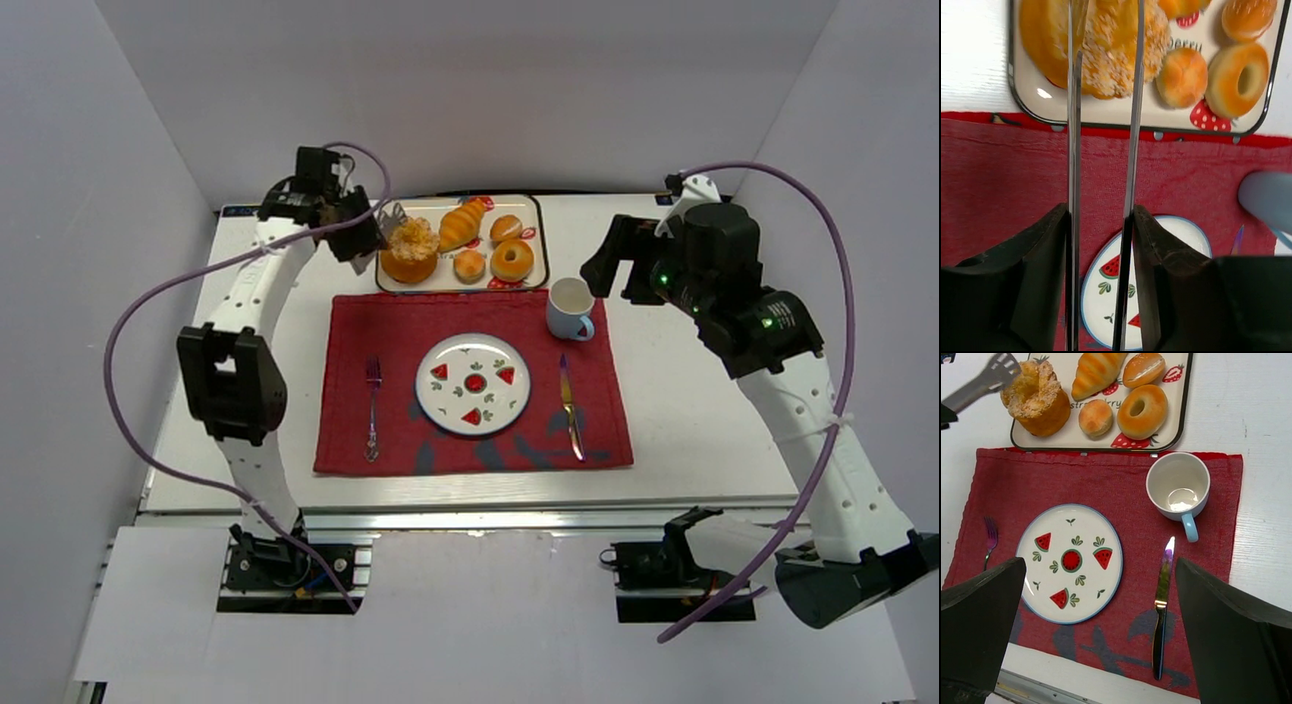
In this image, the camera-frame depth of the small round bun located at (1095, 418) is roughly 513 mm.
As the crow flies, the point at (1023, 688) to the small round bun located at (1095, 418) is 497 mm.
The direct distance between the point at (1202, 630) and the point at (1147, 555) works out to 353 mm.
